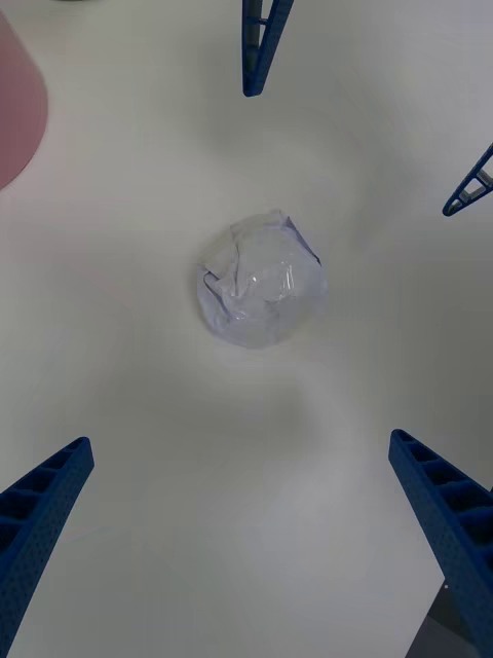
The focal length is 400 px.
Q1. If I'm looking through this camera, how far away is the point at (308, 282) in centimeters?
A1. 22.0 cm

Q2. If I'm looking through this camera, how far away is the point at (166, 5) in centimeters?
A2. 31.1 cm

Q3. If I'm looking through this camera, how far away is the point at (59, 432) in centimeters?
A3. 26.8 cm

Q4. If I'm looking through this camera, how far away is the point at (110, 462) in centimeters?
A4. 26.5 cm

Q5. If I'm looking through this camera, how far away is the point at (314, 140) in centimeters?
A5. 29.4 cm

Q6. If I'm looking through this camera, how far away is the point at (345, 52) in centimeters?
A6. 30.4 cm

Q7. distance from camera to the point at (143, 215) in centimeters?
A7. 28.8 cm

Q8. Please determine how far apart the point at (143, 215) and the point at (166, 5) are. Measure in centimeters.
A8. 17.3 cm

